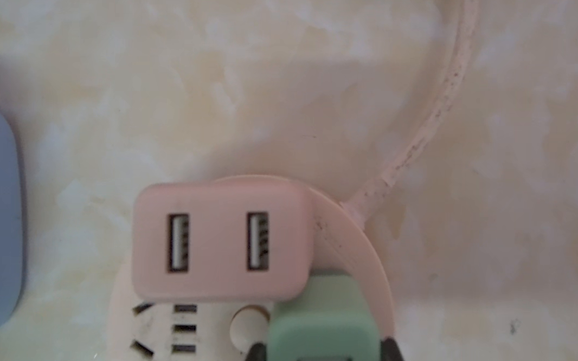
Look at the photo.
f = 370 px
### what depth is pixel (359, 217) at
14.2 cm.

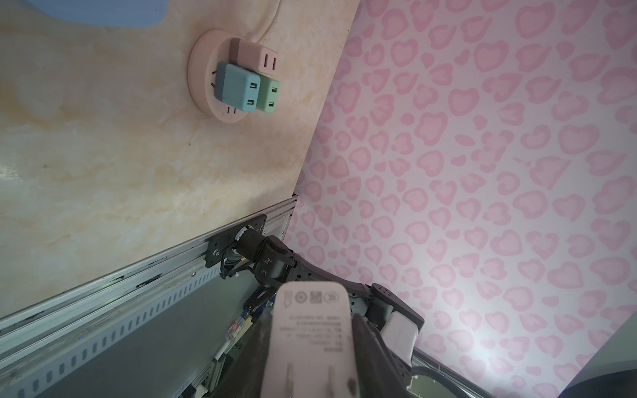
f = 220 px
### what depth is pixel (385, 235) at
74.1 cm.

